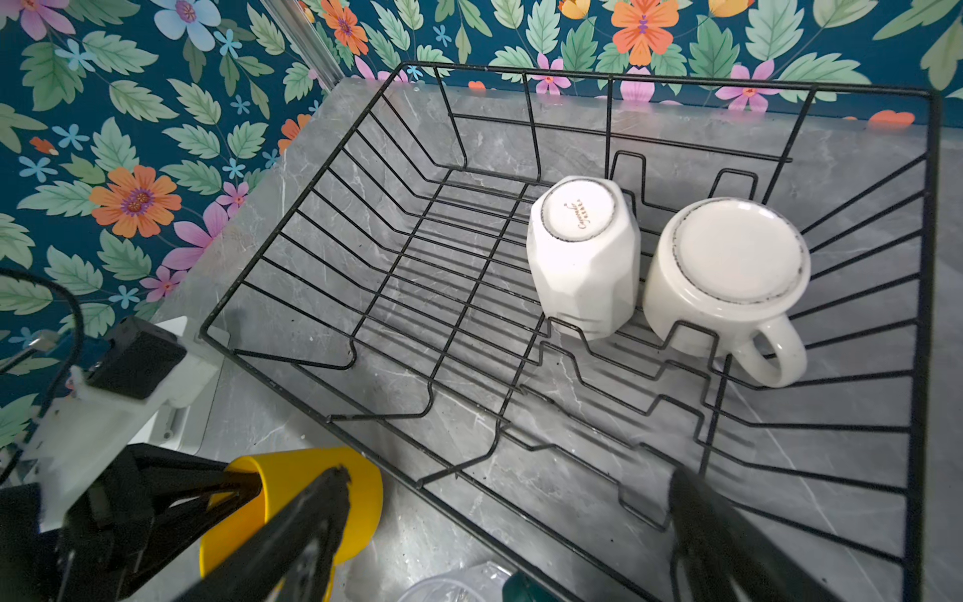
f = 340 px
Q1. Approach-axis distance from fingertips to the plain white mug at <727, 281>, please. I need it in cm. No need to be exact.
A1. 12cm

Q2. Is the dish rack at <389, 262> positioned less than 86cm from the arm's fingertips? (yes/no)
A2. yes

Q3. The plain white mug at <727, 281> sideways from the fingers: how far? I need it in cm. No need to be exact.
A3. right 13cm

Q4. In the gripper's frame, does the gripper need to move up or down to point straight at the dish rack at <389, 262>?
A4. down

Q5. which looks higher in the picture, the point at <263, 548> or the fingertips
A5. the fingertips

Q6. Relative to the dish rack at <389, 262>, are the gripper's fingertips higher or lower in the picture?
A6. lower

